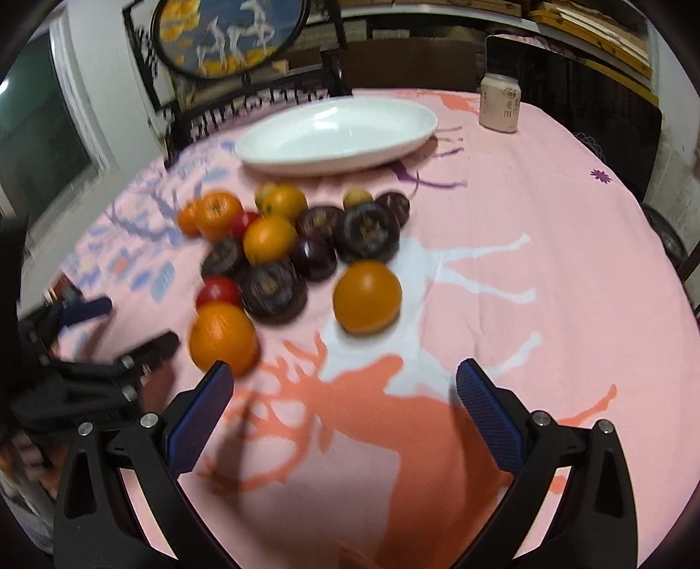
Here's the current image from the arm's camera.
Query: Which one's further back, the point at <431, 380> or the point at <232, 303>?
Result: point at <232, 303>
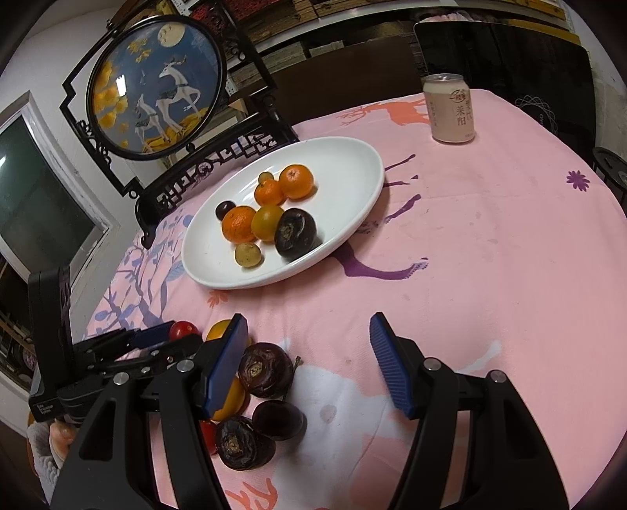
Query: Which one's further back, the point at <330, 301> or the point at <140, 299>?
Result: point at <140, 299>
